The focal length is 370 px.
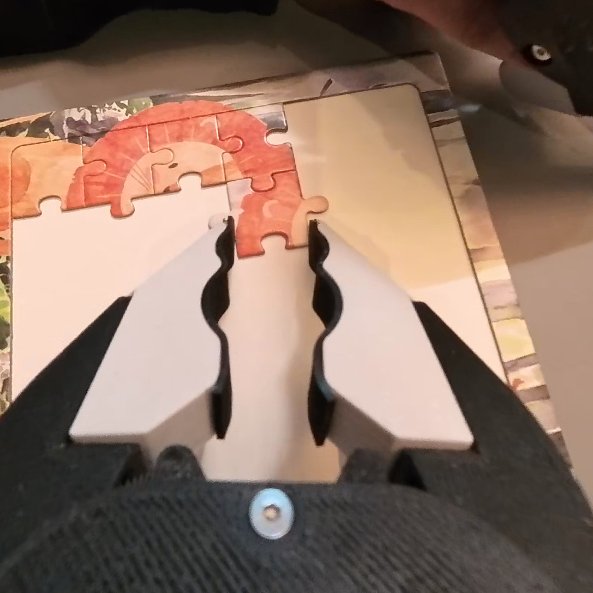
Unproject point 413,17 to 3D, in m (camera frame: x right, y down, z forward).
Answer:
(0.057, -0.136, 0.170)

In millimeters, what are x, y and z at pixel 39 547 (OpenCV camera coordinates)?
(-32, 31, 48)

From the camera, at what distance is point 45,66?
162 mm

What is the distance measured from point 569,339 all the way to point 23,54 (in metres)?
0.274

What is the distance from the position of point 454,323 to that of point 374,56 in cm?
12.7

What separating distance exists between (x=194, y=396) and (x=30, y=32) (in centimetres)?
19.2

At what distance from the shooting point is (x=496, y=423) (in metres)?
0.071

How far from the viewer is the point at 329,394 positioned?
0.241ft

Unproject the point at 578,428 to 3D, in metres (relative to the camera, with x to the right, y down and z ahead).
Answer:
(0.101, 0.046, 0.148)

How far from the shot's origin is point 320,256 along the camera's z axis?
0.391ft

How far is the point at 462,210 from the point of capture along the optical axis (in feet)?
0.519

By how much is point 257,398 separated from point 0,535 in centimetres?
9.7

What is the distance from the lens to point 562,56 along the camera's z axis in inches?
3.83

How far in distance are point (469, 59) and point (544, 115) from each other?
42 millimetres

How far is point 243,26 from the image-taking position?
0.550ft

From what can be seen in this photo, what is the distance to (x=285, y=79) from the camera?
0.539 ft

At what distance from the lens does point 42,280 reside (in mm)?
149

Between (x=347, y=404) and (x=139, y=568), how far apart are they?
0.129ft
